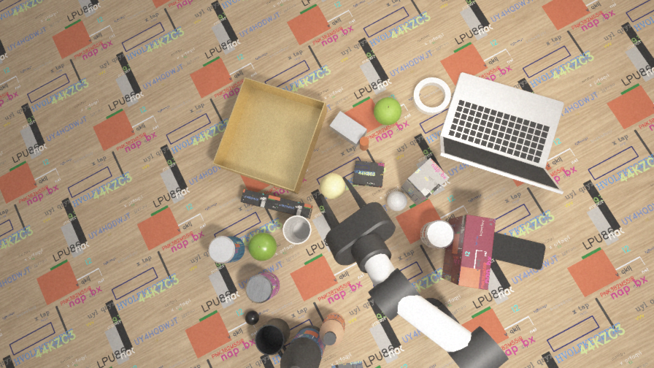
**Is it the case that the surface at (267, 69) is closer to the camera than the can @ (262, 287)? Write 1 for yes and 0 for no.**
0

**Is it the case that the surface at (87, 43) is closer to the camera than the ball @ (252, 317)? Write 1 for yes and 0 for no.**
0

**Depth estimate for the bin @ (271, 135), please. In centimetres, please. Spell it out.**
one hundred thirty centimetres

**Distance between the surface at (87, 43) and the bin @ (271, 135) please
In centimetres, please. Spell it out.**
sixty-eight centimetres

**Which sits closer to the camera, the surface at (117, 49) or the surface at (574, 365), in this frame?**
the surface at (574, 365)

